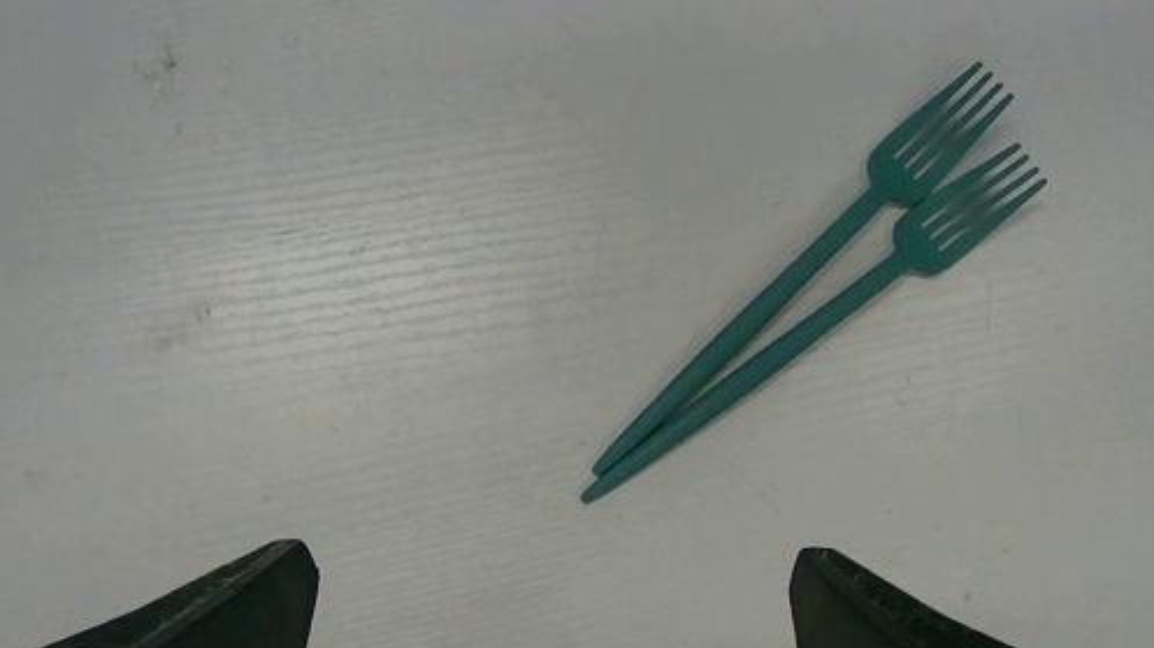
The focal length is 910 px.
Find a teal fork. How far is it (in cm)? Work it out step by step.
Position in the image: (962, 212)
Edge pixels: (631, 478), (1028, 160)
Apparent span = √((1028 − 631)² + (478 − 160)²) = 509 px
True span ≈ 16.9 cm
Depth = focal length × true span ÷ apparent span = 910 × 16.9 ÷ 509 = 30.2 cm
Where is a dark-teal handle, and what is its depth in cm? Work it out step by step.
Position in the image: (767, 305)
Edge pixels: (597, 474), (878, 193)
Apparent span = √((878 − 597)² + (474 − 193)²) = 397 px
True span ≈ 12.9 cm
Depth = focal length × true span ÷ apparent span = 910 × 12.9 ÷ 397 = 29.6 cm
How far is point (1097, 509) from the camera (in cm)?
29.8
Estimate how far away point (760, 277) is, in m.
0.296
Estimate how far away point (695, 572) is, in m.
0.294
